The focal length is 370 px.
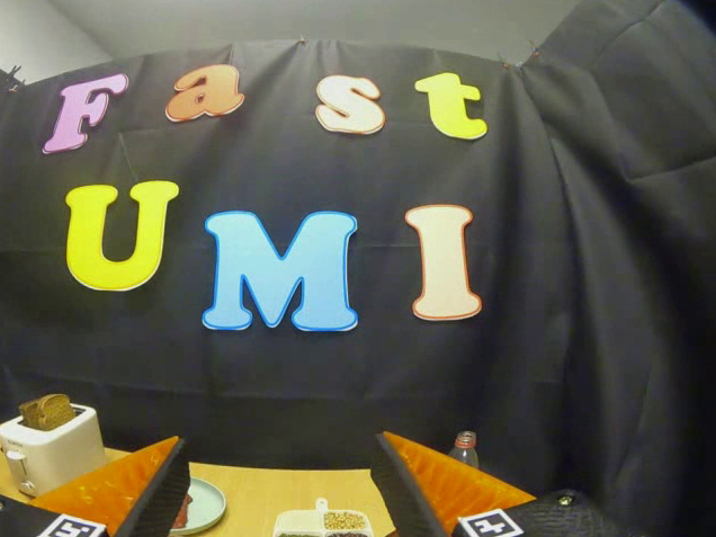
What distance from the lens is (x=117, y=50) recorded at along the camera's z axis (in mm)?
2194

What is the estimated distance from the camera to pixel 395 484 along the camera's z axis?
0.108m

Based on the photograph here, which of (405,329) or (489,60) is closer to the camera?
(405,329)

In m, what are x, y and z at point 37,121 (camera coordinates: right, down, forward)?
(-1.101, -0.656, 0.819)

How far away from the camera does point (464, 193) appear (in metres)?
0.954

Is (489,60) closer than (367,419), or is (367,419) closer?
(367,419)

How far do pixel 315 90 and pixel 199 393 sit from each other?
1.034m

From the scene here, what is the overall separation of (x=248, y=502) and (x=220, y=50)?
4.839ft

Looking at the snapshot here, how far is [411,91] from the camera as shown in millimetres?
1036

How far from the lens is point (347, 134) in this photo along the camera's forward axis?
0.966 meters

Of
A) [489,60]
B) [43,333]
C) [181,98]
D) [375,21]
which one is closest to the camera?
[43,333]

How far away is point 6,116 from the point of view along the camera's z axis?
80.1cm

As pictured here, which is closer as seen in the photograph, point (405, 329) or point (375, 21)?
point (405, 329)

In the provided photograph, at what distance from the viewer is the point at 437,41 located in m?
2.221

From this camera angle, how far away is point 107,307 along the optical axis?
0.768 m

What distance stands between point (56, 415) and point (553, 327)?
1.084 meters

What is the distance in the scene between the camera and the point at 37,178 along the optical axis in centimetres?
77.9

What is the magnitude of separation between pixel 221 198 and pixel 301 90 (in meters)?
0.472

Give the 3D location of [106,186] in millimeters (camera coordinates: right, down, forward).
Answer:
(-680, -277, 808)

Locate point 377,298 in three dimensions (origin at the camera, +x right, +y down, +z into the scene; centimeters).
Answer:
(4.9, 8.2, 87.5)

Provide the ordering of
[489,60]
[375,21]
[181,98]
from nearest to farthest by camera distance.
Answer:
[181,98] → [489,60] → [375,21]

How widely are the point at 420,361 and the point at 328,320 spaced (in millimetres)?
255

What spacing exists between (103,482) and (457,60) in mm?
1472
